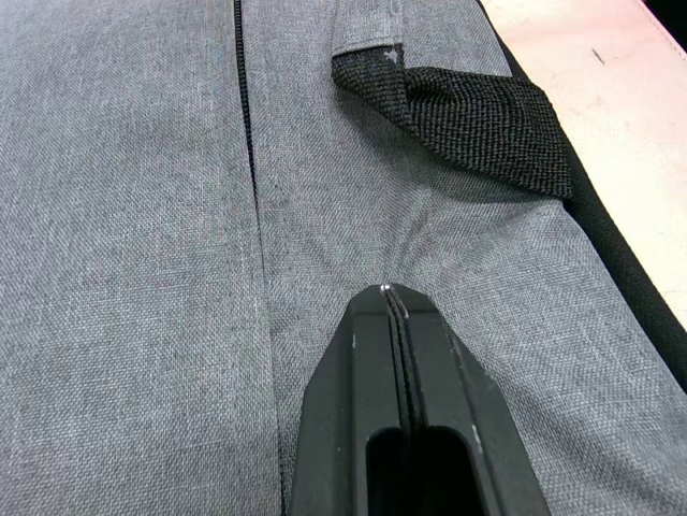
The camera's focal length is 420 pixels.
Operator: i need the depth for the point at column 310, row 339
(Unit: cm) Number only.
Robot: 9.4
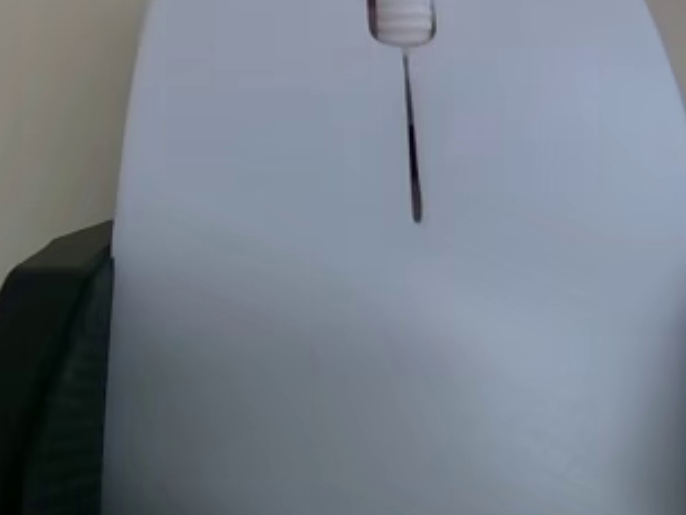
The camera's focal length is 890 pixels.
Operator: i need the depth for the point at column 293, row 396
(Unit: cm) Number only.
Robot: 7.4
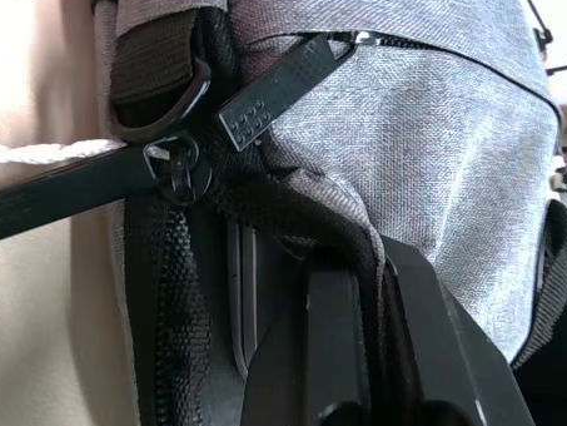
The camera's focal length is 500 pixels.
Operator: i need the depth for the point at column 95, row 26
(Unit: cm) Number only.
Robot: 10.7
